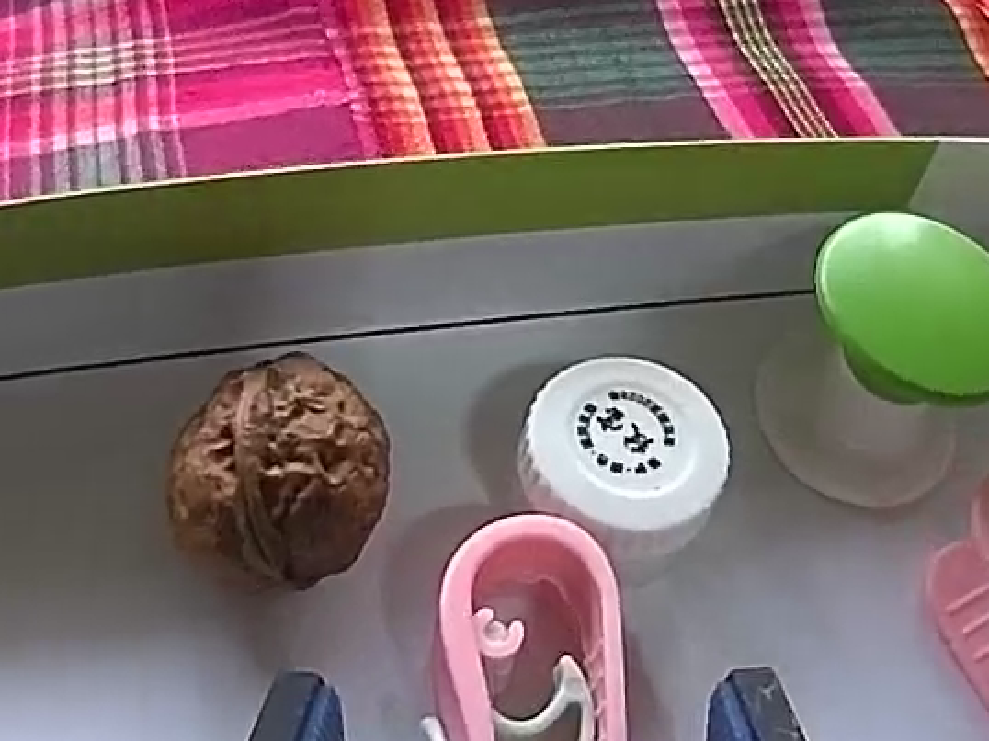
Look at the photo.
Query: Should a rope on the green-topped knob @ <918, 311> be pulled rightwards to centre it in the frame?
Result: No
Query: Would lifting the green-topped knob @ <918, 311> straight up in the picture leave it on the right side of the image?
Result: Yes
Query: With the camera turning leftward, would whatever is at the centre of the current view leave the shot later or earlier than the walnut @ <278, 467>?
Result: Earlier
